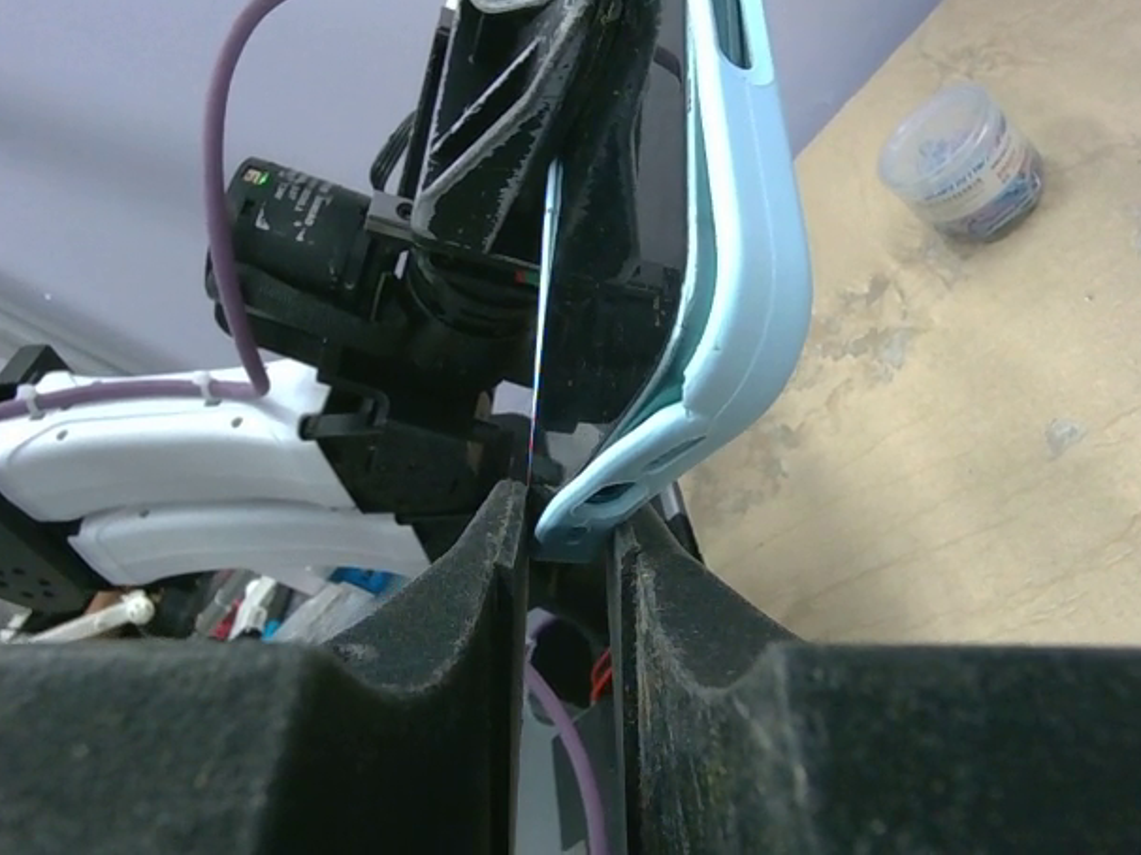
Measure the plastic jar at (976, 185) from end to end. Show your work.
Real span ≈ 7.1 cm
Edge pixels: (915, 113), (1010, 225)
Apparent span = √((1010 − 915)² + (225 − 113)²) = 147 px
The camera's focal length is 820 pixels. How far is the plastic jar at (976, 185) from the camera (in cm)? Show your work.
Depth = focal length × real span ÷ apparent span = 820 × 7.1 ÷ 147 = 39.6 cm
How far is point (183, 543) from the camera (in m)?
0.42
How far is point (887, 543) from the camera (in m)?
0.36
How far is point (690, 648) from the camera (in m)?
0.07
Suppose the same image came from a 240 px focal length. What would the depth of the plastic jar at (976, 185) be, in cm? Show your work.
Depth = focal length × real span ÷ apparent span = 240 × 7.1 ÷ 147 = 11.6 cm
